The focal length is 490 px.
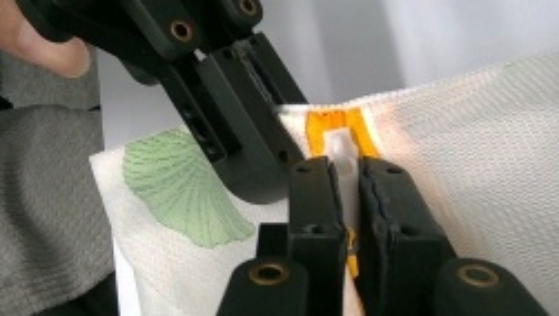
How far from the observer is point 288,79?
159 millimetres

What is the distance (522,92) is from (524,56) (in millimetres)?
16

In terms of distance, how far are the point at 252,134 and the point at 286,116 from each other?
0.037 feet

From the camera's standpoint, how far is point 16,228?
1.114 feet

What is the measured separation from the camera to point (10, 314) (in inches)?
11.87

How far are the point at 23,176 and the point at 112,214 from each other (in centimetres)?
21.4

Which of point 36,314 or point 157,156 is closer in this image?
point 157,156

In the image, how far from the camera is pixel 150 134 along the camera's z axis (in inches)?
8.15

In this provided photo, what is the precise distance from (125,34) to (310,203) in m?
0.07

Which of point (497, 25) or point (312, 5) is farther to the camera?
point (312, 5)

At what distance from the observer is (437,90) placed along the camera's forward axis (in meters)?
0.17

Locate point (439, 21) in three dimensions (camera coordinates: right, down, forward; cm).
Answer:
(6.1, -5.2, 18.2)

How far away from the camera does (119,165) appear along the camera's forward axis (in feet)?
0.64

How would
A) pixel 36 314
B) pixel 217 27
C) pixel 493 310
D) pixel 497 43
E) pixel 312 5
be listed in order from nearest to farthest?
pixel 493 310 → pixel 217 27 → pixel 497 43 → pixel 312 5 → pixel 36 314

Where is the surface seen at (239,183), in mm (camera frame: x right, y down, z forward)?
(-12, 8, 153)

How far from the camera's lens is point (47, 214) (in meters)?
0.36

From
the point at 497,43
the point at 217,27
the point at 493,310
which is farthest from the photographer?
the point at 497,43

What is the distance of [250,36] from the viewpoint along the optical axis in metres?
0.15

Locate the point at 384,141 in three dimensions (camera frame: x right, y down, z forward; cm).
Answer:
(3.5, -0.6, 16.0)

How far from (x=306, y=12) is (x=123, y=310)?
0.14m

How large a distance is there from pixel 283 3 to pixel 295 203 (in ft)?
0.46

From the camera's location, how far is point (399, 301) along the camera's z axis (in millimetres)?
76

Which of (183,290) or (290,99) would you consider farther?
(183,290)
